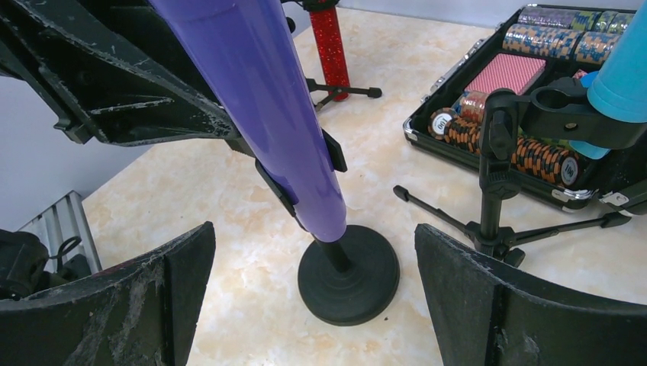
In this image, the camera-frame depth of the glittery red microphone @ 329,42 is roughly 48.1 cm.
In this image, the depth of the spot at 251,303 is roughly 37.3 cm.
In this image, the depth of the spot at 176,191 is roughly 55.1 cm.
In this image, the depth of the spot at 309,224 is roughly 20.0 cm.
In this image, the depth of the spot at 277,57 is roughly 10.8 cm.
